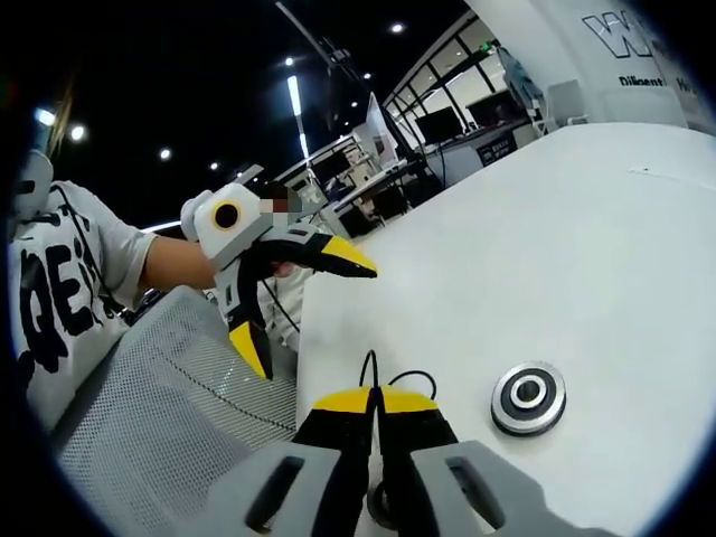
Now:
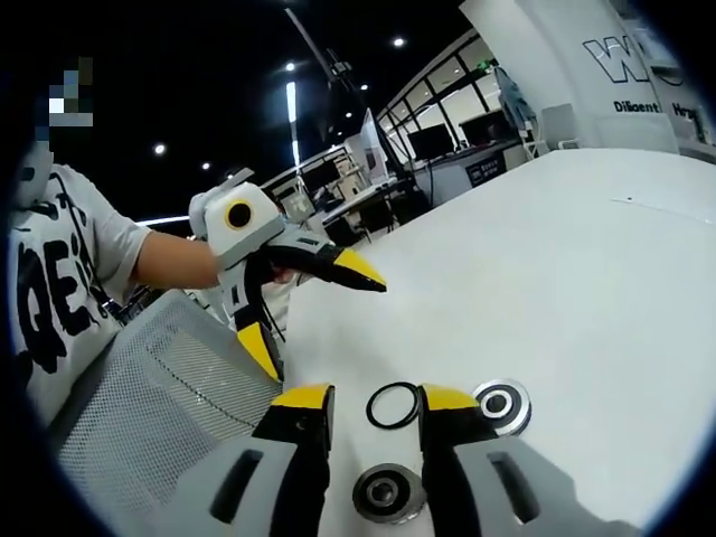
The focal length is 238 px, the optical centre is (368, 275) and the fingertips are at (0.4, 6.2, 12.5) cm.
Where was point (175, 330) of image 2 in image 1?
[186, 328]
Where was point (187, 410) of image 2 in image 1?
[200, 408]
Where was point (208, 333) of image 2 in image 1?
[220, 330]
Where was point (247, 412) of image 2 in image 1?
[266, 408]
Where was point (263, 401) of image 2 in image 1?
[281, 397]
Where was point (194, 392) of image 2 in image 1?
[208, 390]
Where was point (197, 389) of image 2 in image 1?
[212, 388]
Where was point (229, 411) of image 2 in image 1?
[247, 408]
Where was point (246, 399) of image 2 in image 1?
[265, 396]
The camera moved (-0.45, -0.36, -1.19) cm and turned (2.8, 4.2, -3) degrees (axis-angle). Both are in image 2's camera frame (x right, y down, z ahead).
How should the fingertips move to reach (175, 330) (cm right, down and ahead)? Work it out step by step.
Match in image 1: (186, 328)
Lens distortion: too large to triangulate
Depth by eye: about 20.2 cm
Right of the camera: about -22.4 cm
Down from the camera: about 6.4 cm
Offset = (right, down, depth) - fingertips = (-22.4, 6.4, 20.2) - (0.4, 6.2, 12.5) = (-22.8, 0.2, 7.7) cm
Would the fingertips close on that exact spot? no
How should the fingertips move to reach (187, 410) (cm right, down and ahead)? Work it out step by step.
Match in image 1: (200, 408)
Lens distortion: too large to triangulate
Depth by eye: about 14.5 cm
Right of the camera: about -16.8 cm
Down from the camera: about 12.5 cm
Offset = (right, down, depth) - fingertips = (-16.8, 12.5, 14.5) - (0.4, 6.2, 12.5) = (-17.2, 6.3, 2.0) cm
Would the fingertips close on that exact spot? no
